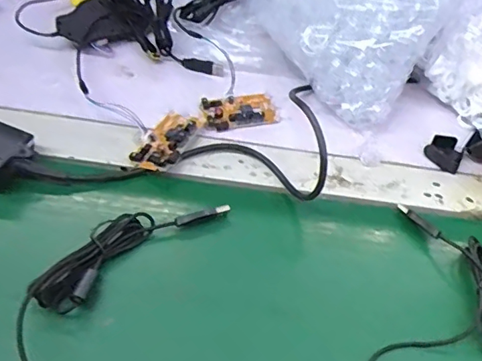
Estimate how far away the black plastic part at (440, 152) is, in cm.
55.3
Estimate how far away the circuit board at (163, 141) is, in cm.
51.9
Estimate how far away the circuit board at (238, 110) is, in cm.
56.2
